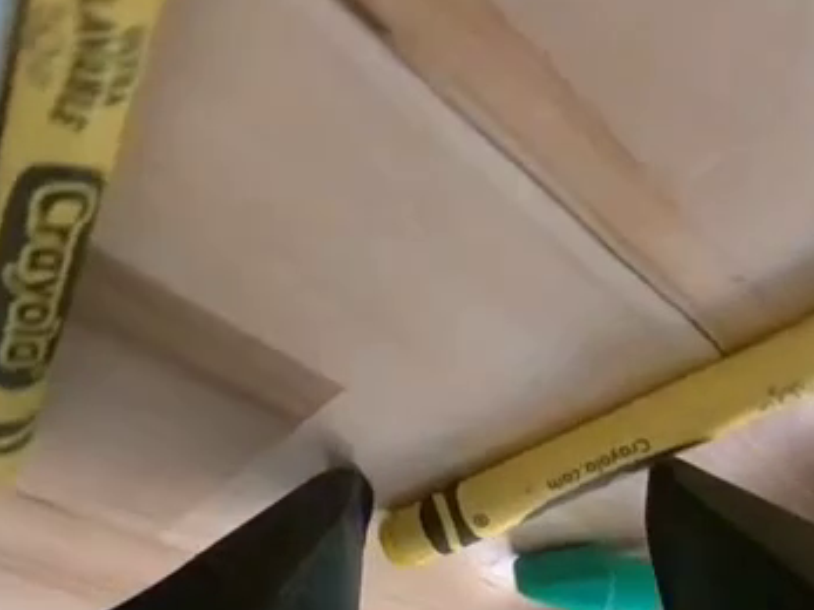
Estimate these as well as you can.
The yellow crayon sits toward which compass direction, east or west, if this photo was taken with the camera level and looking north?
East.
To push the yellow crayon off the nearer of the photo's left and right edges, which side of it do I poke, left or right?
Left.
